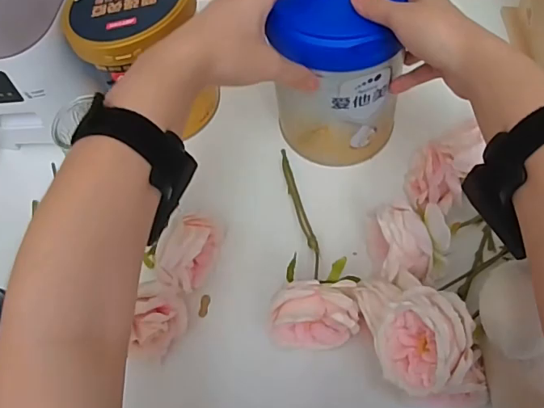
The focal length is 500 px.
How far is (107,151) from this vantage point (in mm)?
252

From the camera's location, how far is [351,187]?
50.8 centimetres

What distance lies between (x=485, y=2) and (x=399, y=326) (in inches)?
20.07

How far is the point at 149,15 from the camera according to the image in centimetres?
41.2

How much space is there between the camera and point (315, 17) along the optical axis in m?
0.373

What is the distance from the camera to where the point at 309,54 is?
37.4cm

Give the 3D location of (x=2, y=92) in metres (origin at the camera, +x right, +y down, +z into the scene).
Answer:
(-0.286, -0.118, 0.461)

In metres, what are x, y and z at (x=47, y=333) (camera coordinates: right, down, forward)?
(-0.106, 0.062, 0.213)

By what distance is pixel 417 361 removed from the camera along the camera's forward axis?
357 mm

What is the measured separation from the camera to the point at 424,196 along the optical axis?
456 millimetres

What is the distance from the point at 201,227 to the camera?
1.456ft

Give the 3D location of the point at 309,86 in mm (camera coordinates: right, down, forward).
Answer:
(30, -95, 392)

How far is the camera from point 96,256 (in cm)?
23.4
